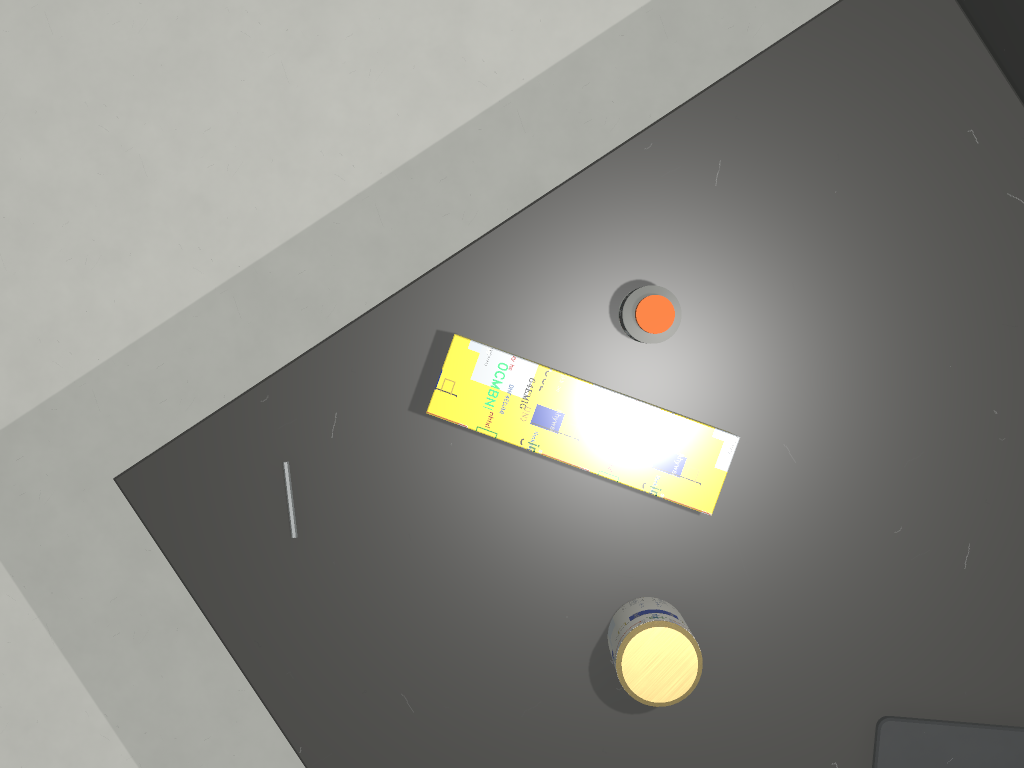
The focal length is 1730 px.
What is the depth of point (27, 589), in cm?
214.2
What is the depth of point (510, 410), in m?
1.358
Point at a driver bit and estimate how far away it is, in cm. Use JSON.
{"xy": [290, 499], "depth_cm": 142.2}
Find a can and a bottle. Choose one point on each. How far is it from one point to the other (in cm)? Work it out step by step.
Can: pixel (654, 652), depth ≈ 130.8 cm
Bottle: pixel (650, 314), depth ≈ 132.6 cm
Difference in the image plane ≈ 25.7 cm
Depth difference = 132.6 − 130.8 = 1.8 cm
Distance = √(difference in the image plane² + depth difference²) = √(25.7² + 1.8²) = 25.8 cm
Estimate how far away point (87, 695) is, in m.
2.147
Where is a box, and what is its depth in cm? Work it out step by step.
Position in the image: (583, 424)
Opposite edges: (440, 373), (725, 475)
Size in the image = √((725 − 440)² + (475 − 373)²) = 303 px
Actual size ≈ 23.9 cm
Distance = focal length × actual size ÷ size in the image = 1730 × 23.9 ÷ 303 = 136.5 cm
